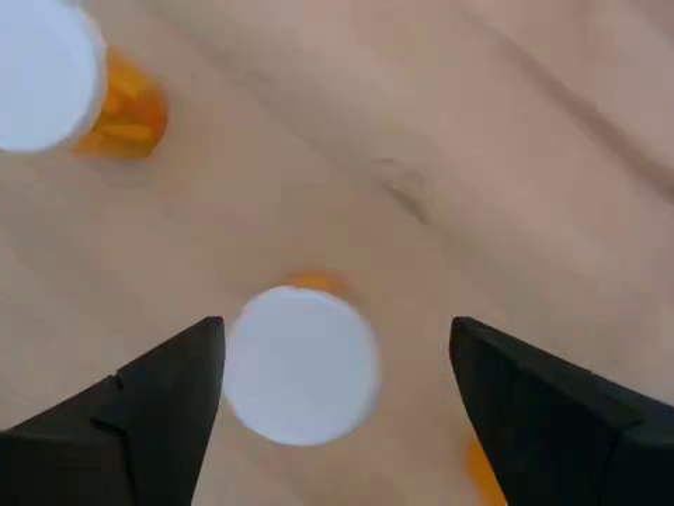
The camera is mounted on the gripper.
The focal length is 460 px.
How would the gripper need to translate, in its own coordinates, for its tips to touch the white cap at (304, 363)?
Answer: I'd say 0.9 cm to the left, 1.5 cm down and 1.1 cm forward.
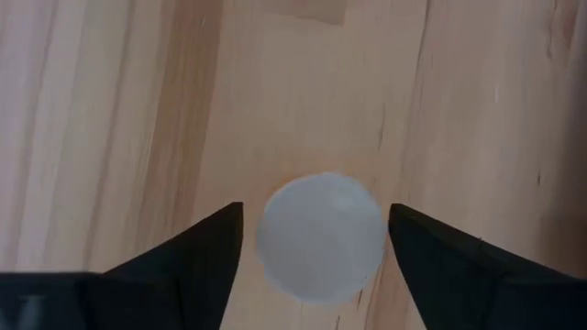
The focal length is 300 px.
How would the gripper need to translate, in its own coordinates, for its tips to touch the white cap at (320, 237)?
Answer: I'd say 0.2 cm to the left, 0.0 cm down and 1.2 cm back.
